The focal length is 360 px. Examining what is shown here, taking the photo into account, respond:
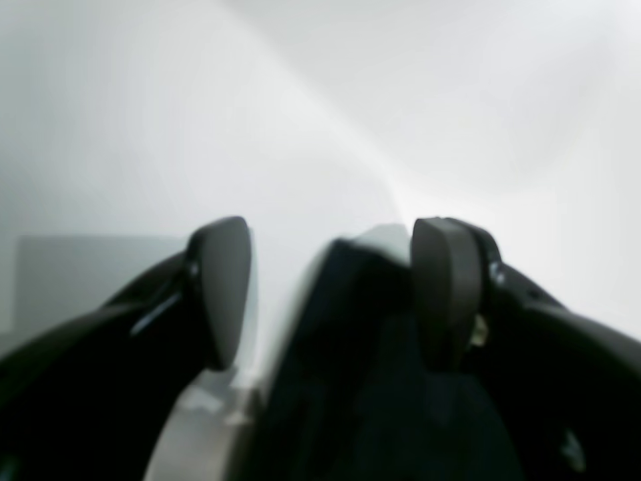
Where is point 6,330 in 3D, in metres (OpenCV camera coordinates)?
(-0.098, 0.028, 0.117)

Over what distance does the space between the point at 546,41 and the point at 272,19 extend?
0.325 feet

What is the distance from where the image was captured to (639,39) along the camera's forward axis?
129 millimetres

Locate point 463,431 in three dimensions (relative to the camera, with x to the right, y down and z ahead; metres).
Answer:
(0.048, 0.064, 0.117)

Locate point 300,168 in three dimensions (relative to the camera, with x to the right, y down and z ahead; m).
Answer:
(-0.007, -0.024, 0.123)

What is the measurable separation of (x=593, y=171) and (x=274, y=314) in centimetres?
12.3

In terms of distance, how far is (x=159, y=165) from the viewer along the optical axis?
0.401ft

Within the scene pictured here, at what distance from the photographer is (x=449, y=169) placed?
0.12 meters

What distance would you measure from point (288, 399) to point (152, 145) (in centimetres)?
9.4

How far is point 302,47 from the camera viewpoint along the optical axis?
0.414 ft

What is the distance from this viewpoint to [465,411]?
117 millimetres

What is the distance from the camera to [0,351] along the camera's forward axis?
116 mm

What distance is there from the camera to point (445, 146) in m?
0.12

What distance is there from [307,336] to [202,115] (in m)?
0.08

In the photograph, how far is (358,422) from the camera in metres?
0.12

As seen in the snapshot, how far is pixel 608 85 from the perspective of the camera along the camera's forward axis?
5.02 inches

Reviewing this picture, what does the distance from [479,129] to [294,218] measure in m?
0.07

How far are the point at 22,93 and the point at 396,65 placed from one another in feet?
0.41
